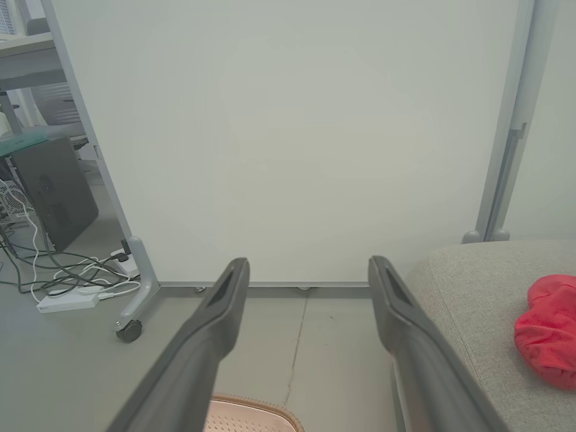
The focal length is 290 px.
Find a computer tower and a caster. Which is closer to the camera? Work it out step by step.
Computer tower: at (42, 165), depth ≈ 130.4 cm
Caster: at (130, 332), depth ≈ 81.3 cm
Depths: 81.3 < 130.4
Closer to the camera: caster
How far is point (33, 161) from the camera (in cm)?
123.5
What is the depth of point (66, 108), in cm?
205.8
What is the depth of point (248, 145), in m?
0.705
